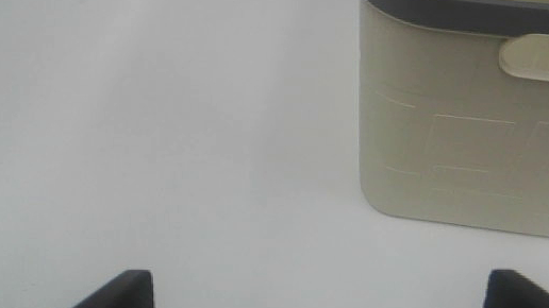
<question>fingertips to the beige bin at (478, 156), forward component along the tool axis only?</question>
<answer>21.4 cm</answer>
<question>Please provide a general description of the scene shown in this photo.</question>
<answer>A beige container with a dark rim stands on a plain, pale surface and is cut off by the right edge of the photo. Most of the remaining surface is empty. Two dark gripper tips are visible in the lower corners.</answer>
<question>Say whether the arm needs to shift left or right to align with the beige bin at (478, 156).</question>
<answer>Right</answer>
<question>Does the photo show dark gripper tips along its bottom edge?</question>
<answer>Yes, dark gripper tips are visible at the bottom left and bottom right.</answer>
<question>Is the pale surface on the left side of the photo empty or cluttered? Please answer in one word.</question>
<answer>Empty</answer>
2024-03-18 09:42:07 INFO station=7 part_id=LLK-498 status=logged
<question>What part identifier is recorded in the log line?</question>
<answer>The recorded part identifier is LLK-498.</answer>
